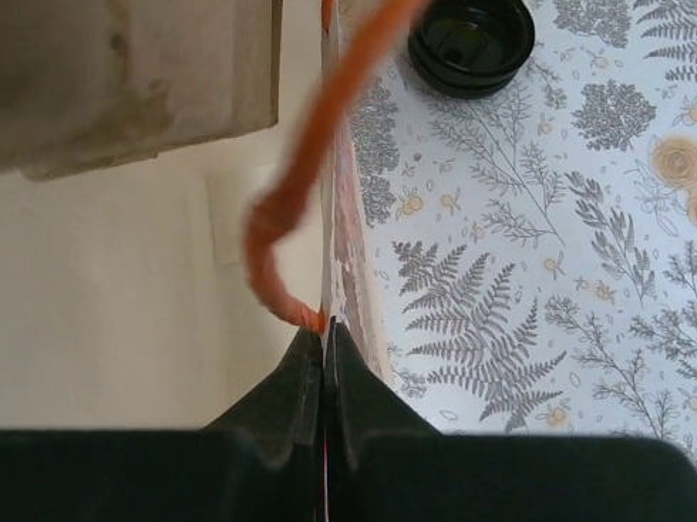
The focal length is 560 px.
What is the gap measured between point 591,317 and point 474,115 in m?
0.17

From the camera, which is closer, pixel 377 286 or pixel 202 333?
pixel 202 333

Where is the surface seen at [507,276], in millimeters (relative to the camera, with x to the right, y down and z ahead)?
(116, 11, 413)

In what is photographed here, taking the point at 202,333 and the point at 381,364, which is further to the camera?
the point at 381,364

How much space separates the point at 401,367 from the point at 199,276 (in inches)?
7.44

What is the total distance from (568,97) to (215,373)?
0.35m

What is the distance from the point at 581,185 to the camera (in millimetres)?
426

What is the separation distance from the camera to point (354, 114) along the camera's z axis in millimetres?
444

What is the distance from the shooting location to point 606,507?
3.2cm

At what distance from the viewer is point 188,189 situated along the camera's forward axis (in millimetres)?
268

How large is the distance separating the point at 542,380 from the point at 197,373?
0.25 metres

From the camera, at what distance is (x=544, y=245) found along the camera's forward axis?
41.7 centimetres

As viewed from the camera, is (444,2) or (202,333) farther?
(444,2)

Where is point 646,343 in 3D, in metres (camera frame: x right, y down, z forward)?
(0.211, 0.059, 0.400)

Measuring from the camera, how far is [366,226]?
16.71 inches

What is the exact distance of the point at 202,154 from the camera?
27.3cm

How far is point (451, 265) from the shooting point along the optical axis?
417 mm

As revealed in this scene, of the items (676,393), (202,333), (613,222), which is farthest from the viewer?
(613,222)

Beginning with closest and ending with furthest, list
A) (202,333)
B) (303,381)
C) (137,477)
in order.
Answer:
1. (137,477)
2. (303,381)
3. (202,333)

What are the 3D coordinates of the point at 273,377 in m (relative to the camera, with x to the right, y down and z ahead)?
(-0.014, 0.022, 0.103)

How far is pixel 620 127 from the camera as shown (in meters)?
0.43

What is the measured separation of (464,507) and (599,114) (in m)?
0.46

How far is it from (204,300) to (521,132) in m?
0.29
